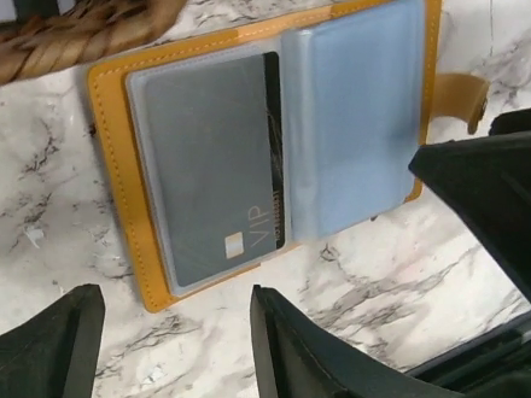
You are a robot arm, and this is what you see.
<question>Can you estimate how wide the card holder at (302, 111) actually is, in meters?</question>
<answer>about 0.098m</answer>
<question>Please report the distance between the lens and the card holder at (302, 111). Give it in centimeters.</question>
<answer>about 19.0cm</answer>
